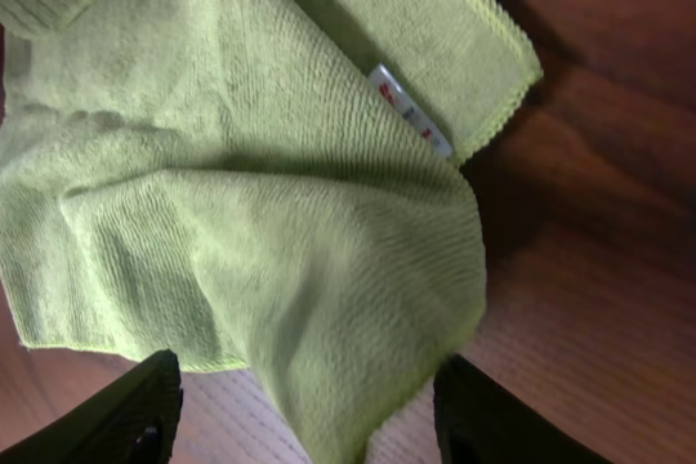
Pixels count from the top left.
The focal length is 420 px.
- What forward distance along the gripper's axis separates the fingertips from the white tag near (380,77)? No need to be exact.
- 7 centimeters in the pointing direction.
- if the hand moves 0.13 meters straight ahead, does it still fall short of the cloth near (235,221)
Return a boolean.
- False
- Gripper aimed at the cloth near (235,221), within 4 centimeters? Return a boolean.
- True
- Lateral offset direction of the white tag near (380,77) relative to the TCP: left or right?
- The white tag near (380,77)? right.
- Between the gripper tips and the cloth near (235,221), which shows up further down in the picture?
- The gripper tips are further down in the picture.
